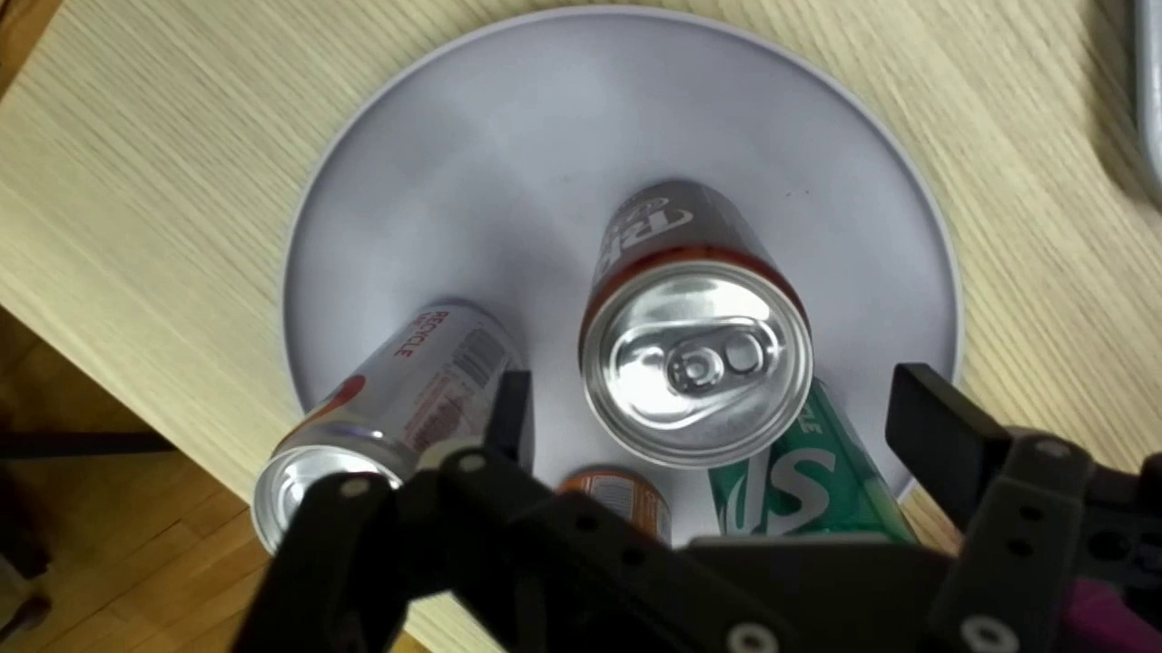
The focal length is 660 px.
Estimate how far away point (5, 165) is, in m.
0.269
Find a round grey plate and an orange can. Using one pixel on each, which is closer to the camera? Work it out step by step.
Round grey plate: at (583, 102), depth ≈ 23.3 cm
Orange can: at (615, 486), depth ≈ 28.1 cm
Depths: 23.3 < 28.1
Answer: round grey plate
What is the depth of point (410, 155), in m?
0.246
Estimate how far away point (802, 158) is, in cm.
23.3
